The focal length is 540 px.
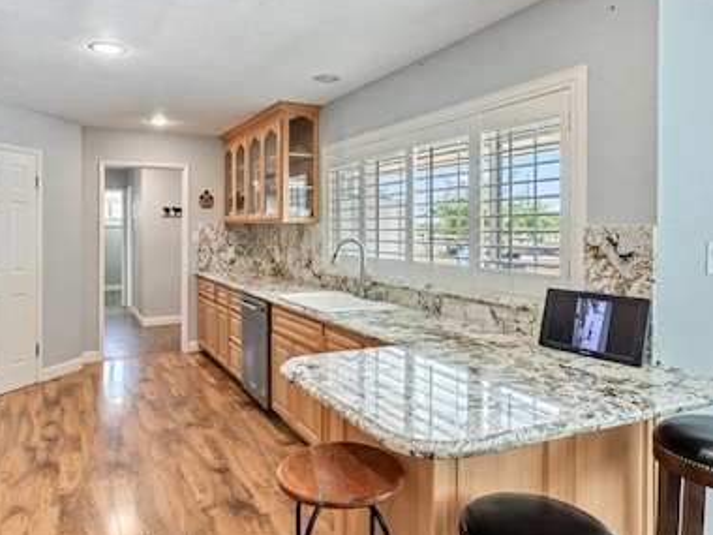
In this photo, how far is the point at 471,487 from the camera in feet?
5.52

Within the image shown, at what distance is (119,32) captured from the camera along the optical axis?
2547 millimetres

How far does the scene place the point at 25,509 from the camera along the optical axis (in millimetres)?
2602

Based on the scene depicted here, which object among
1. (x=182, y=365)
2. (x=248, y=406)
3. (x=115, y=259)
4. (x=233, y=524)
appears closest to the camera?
(x=233, y=524)

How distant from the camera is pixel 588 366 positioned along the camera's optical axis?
2001 millimetres

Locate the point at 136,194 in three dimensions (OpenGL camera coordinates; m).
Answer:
(-3.21, 1.07, -7.62)

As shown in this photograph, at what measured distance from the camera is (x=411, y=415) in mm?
1451

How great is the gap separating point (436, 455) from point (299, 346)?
2.16m

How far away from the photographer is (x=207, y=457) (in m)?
3.26

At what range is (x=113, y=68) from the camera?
10.4 ft

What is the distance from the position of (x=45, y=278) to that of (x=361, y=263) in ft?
9.91

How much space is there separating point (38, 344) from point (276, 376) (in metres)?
2.41

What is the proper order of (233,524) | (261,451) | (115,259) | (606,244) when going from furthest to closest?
1. (115,259)
2. (261,451)
3. (233,524)
4. (606,244)

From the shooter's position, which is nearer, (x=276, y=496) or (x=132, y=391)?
(x=276, y=496)

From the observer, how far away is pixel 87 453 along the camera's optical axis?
3.26 m

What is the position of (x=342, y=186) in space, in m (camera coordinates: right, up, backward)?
(-0.12, 0.61, -4.02)

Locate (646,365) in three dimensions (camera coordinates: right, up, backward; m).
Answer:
(1.00, -0.33, -2.00)

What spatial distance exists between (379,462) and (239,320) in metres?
2.95

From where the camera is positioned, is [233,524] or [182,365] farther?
[182,365]

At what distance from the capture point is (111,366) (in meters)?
5.23

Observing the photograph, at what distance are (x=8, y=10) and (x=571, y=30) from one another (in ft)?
7.97

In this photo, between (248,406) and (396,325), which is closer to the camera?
(396,325)

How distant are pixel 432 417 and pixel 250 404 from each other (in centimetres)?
302
